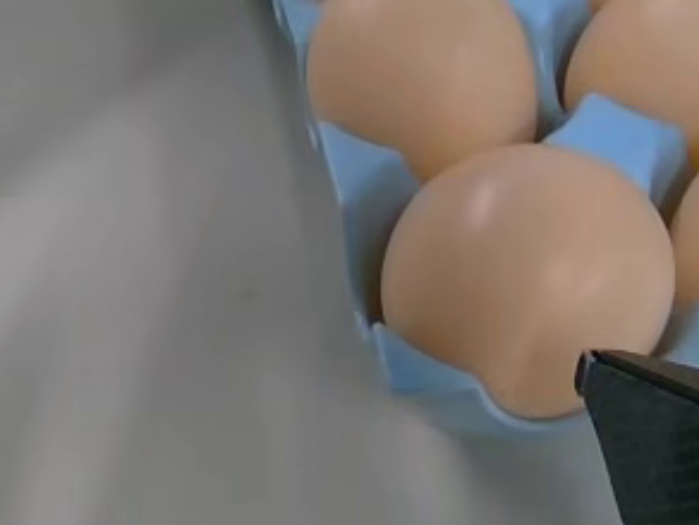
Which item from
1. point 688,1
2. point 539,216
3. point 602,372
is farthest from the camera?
point 688,1

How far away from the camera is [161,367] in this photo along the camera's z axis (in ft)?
0.540

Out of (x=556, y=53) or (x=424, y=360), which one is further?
(x=556, y=53)

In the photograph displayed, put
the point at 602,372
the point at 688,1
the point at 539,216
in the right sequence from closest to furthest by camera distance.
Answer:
1. the point at 602,372
2. the point at 539,216
3. the point at 688,1

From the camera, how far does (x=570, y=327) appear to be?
13.4cm

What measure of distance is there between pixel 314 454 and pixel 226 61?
13.0 cm

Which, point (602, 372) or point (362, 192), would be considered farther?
point (362, 192)

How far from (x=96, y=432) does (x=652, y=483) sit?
92 millimetres

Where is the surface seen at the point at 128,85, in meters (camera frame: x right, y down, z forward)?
(-0.056, -0.045, 0.238)

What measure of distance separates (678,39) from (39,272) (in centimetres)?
12.5

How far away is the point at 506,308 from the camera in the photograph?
135mm

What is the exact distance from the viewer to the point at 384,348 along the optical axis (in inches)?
5.54

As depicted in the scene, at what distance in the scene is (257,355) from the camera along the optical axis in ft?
0.554

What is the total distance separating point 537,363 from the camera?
0.135 metres

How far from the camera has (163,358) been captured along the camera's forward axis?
167 mm

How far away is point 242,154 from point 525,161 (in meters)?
0.089

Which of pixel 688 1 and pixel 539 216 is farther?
pixel 688 1

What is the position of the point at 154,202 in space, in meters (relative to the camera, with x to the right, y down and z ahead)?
(-0.042, -0.013, 0.202)

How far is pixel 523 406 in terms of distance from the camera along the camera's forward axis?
13.8 centimetres

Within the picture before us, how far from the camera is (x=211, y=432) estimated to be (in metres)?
0.154

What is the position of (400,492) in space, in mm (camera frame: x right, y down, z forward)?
(8, 36, 148)

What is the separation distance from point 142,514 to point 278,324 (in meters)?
0.048
